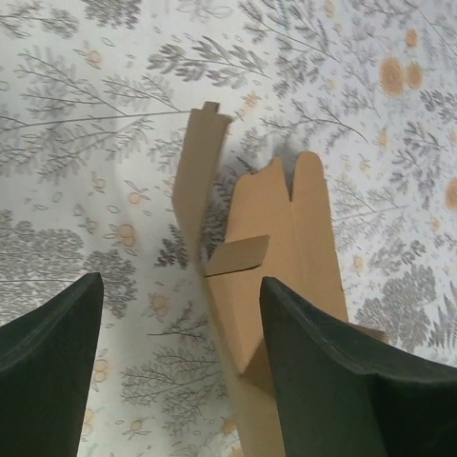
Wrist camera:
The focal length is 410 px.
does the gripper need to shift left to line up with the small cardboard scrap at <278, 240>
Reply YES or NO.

NO

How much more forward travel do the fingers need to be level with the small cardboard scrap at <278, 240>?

That'd be 13.2 cm.

